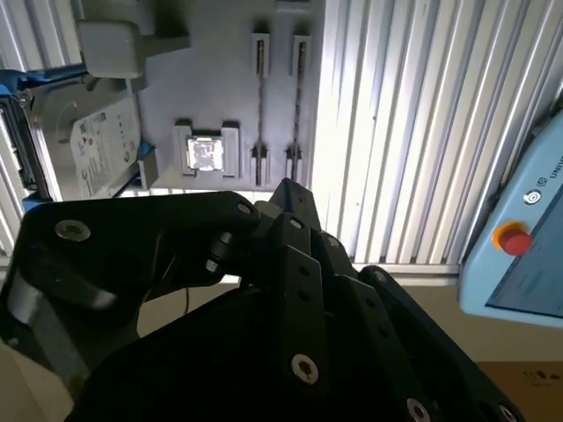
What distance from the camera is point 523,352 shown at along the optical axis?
529 millimetres

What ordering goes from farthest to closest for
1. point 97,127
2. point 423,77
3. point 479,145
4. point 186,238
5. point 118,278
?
point 479,145
point 423,77
point 97,127
point 186,238
point 118,278

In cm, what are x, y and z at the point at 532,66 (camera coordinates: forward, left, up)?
(33.0, -24.1, 13.8)

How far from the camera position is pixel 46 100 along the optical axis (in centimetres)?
20.9

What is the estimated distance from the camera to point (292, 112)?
1.115 feet

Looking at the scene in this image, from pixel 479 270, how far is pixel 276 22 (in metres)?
0.355

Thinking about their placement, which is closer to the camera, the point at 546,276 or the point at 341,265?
the point at 341,265

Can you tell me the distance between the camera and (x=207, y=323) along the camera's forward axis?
0.072 metres

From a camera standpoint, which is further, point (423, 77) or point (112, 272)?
point (423, 77)

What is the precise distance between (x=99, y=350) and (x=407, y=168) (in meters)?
0.367

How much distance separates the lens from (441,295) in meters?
0.471

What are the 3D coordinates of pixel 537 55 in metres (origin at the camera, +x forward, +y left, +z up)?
(0.326, -0.242, 0.146)

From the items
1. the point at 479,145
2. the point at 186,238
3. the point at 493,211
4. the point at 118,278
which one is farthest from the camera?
the point at 493,211

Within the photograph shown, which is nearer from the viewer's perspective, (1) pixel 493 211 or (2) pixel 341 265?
(2) pixel 341 265

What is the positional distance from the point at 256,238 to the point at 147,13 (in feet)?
0.926

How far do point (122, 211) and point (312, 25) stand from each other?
0.926 ft

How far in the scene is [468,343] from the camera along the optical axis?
1.707 feet

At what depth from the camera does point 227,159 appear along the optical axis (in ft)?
1.164

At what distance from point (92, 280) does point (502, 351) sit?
630 millimetres

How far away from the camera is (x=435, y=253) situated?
1.425 ft

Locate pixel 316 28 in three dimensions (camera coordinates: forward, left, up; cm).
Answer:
(30.7, -3.1, 16.2)

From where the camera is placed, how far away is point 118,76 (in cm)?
19.9

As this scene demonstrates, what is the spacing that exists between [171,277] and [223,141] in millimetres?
264
